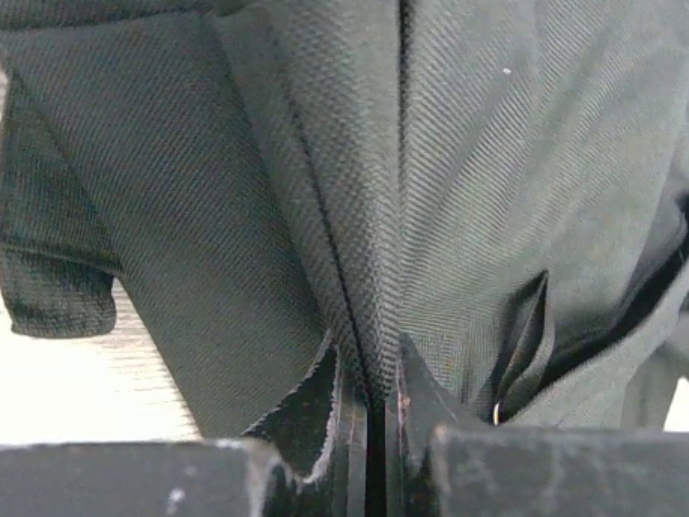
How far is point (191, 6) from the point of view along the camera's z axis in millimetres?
140

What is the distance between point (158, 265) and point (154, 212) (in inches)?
0.64

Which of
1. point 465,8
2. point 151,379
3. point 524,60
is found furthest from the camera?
point 151,379

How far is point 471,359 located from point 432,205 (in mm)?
70

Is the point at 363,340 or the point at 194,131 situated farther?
the point at 194,131

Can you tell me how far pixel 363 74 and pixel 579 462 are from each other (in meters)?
0.099

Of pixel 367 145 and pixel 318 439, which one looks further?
pixel 367 145

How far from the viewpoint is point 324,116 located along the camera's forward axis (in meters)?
0.117

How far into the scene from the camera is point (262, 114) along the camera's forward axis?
4.92 inches

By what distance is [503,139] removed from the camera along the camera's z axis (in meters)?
0.175

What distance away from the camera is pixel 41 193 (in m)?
0.162

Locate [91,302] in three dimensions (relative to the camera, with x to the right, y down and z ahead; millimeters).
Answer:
(-73, 13, 175)

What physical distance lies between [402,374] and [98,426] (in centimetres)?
12.3

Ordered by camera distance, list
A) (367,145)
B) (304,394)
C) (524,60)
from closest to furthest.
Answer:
(304,394), (367,145), (524,60)

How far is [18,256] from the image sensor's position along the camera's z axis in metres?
0.162

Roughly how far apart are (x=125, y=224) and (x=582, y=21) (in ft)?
0.509

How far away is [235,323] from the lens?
0.168 meters

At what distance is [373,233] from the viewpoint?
0.123 meters

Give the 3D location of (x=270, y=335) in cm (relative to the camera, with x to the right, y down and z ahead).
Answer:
(-2.0, 2.1, 16.5)

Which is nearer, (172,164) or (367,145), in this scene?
(367,145)

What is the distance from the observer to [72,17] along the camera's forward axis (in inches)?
5.74

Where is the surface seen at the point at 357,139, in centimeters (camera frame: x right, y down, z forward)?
(0.3, -2.4, 11.9)

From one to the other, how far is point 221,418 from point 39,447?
161 millimetres
